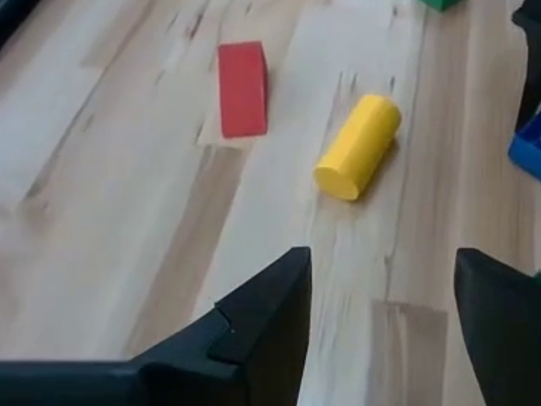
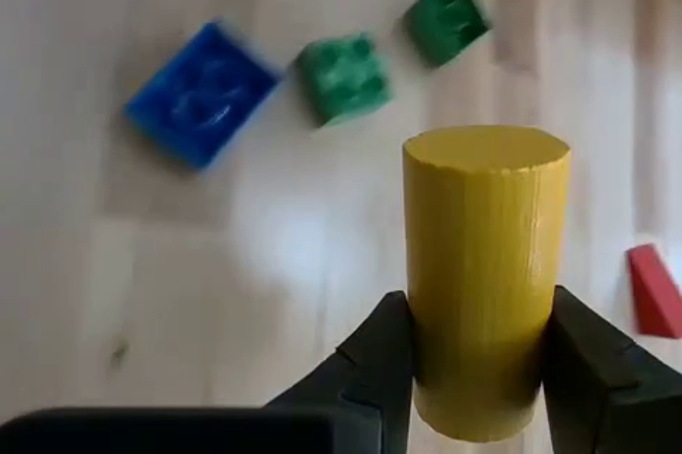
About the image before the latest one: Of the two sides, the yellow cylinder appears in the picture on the right.
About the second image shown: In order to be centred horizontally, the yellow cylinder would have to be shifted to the left.
